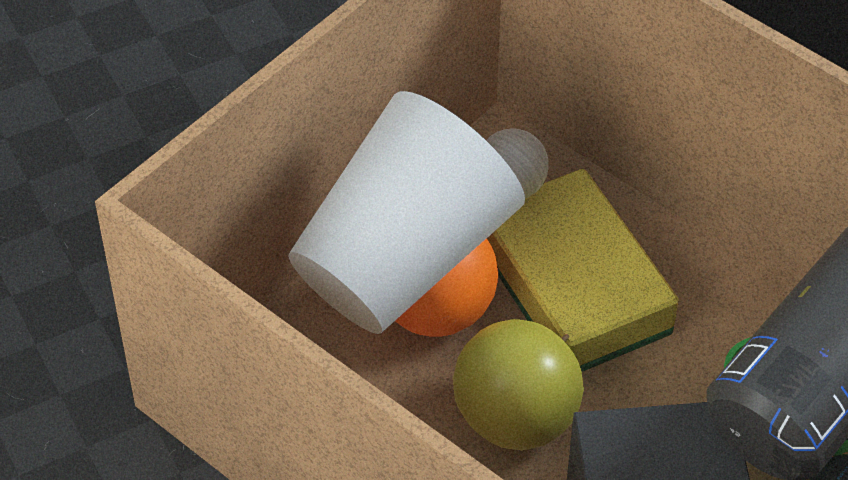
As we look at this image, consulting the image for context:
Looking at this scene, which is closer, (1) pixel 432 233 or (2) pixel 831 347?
(2) pixel 831 347

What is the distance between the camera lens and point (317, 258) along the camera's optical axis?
97.9cm

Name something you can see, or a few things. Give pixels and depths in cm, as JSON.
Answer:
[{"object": "sponge", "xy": [582, 272], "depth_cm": 108.6}]

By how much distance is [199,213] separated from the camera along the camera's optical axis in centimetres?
100.5

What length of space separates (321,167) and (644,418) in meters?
0.234

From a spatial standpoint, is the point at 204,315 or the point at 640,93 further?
the point at 640,93

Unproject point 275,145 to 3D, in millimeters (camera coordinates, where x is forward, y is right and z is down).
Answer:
(1029, -76, -48)

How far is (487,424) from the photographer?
3.339 feet

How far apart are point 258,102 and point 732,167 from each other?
0.268 meters

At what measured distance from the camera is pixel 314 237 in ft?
3.240

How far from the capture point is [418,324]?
3.492 ft

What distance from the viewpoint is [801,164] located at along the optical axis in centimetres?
104.9

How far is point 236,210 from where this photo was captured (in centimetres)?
103.2

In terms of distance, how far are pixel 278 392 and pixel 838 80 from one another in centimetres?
31.5

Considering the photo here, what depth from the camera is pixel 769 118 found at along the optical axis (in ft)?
3.424

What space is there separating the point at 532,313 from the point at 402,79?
14.6 cm

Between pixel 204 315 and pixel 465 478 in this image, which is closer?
pixel 465 478

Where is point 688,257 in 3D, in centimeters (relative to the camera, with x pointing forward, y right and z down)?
(113.2, 14.9, 1.0)
